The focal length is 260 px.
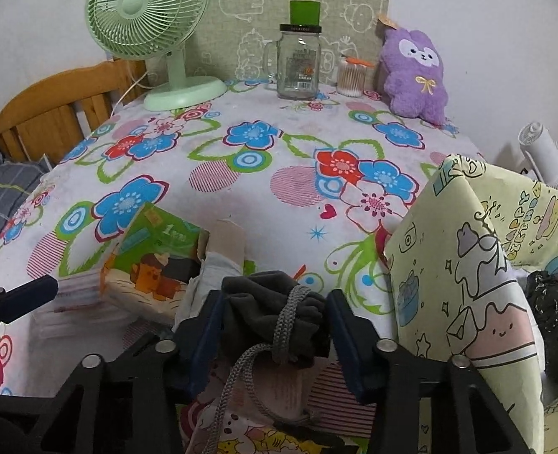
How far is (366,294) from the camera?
16.4 centimetres

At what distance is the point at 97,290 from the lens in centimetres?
13.9

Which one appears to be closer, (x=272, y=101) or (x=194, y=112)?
(x=194, y=112)

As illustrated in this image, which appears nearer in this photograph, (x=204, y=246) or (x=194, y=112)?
(x=204, y=246)

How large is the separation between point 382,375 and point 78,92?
2.745 ft

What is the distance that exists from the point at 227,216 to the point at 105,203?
139 mm

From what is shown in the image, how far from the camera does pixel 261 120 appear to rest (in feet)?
1.127

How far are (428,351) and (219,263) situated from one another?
0.415 ft

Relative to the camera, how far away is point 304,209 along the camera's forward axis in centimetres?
21.9

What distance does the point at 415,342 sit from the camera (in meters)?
0.109

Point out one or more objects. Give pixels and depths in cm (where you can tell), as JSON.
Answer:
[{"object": "purple plush", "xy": [413, 70], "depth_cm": 35.7}, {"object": "cotton-swab jar", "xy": [353, 76], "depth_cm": 42.0}, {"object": "wooden chair", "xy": [56, 116]}, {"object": "green fan", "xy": [151, 8]}, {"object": "dark grey drawstring pouch", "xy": [273, 313], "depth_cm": 11.3}, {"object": "yellow cartoon-print fabric bin", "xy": [499, 279]}]

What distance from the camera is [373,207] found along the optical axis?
0.223 meters

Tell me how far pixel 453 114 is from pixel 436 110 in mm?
212

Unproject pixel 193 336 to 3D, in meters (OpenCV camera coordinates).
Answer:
(-0.030, 0.038, 0.080)

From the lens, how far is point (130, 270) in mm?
128

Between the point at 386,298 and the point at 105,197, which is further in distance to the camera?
the point at 105,197

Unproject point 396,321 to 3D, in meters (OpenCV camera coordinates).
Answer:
(0.077, 0.062, 0.149)

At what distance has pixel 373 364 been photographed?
6.9 centimetres
